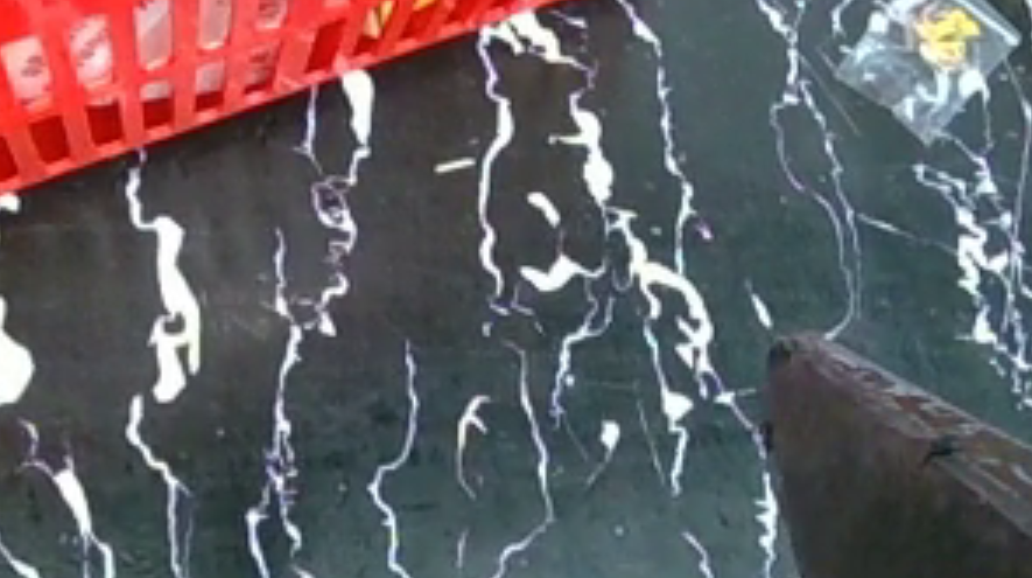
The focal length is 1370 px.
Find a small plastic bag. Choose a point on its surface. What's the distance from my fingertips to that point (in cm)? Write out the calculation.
Where the fingertips would meet: at (365, 358), depth ≈ 14.9 cm
Small plastic bag: at (932, 47), depth ≈ 42.4 cm
Forward = object depth − fingertip depth = 42.4 − 14.9 = 27.5 cm
Right of the fingertips ≈ 17.3 cm
Down from the fingertips ≈ -6.1 cm
Straight-line distance = √(forward² + right² + down²) = √(27.5² + 17.3² + (-6.1)²) = 33.1 cm
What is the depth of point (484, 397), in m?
0.379
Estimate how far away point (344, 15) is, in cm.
34.6
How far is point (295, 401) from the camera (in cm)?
37.4
